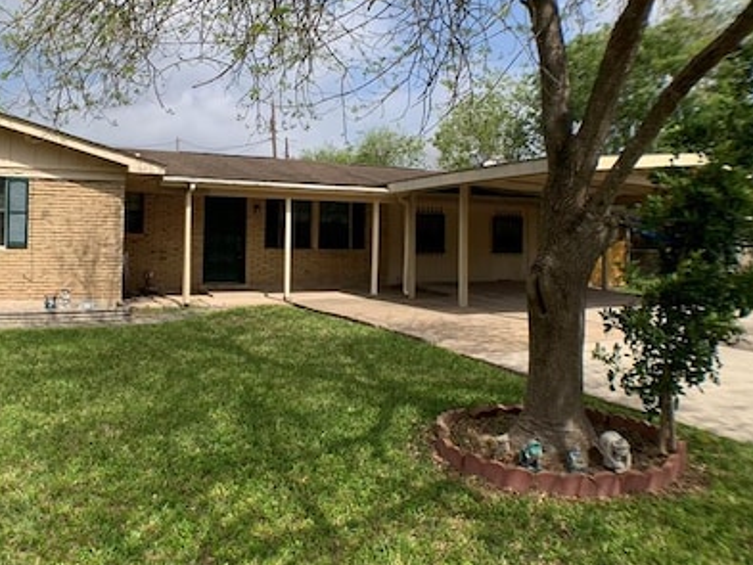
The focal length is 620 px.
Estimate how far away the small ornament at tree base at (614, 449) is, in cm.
418.0
